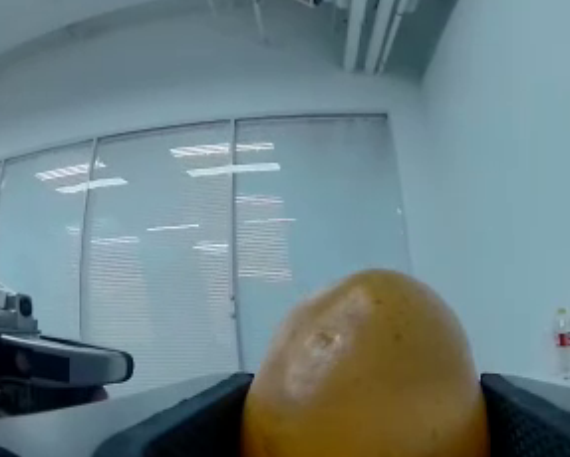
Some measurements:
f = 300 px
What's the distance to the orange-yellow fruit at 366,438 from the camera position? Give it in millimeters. 59 mm
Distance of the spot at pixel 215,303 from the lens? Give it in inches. 74.4 in
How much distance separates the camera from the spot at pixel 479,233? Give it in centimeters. 129.9 cm
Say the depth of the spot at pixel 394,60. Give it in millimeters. 2141 mm
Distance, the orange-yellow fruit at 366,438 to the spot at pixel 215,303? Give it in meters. 1.931 m
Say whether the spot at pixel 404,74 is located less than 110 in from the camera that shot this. yes
